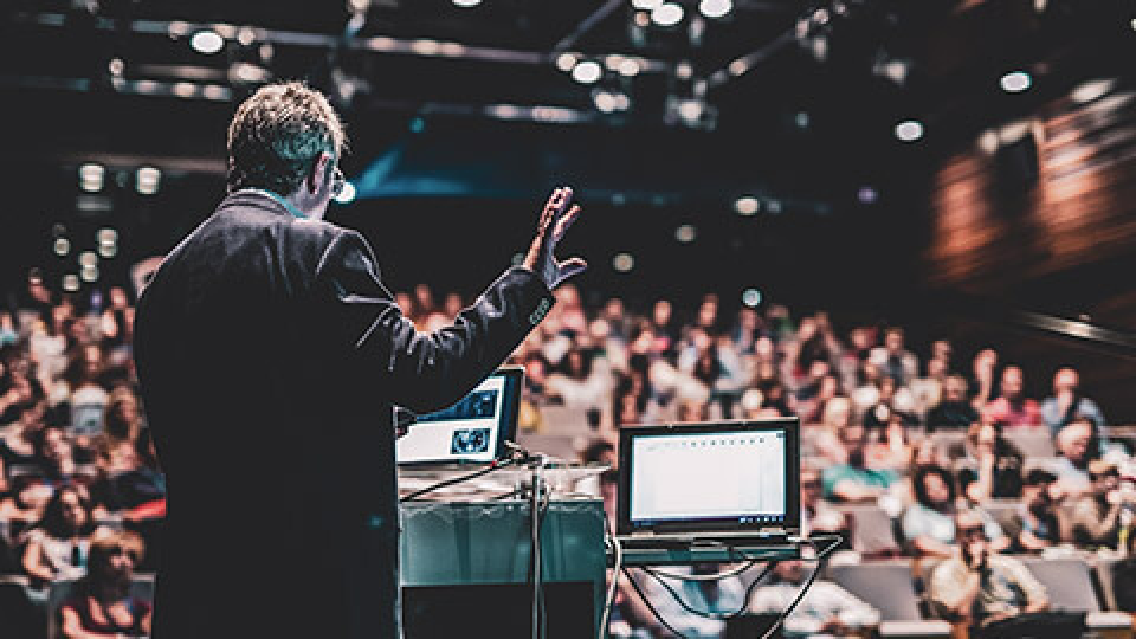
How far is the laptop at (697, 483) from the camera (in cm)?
225.0
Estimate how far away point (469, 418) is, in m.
2.108
